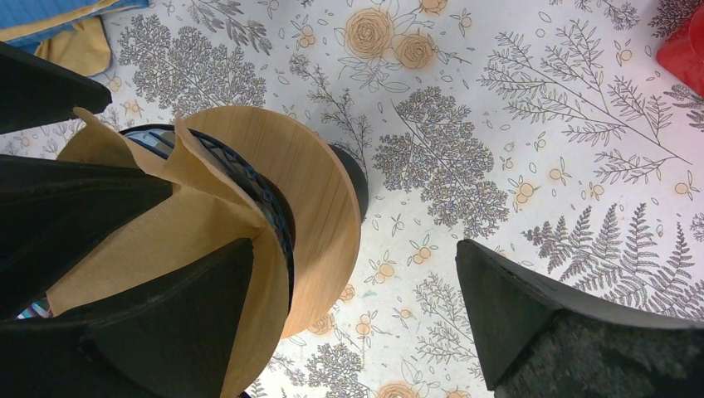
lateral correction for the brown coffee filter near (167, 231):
left
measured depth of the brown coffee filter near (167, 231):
0.14 meters
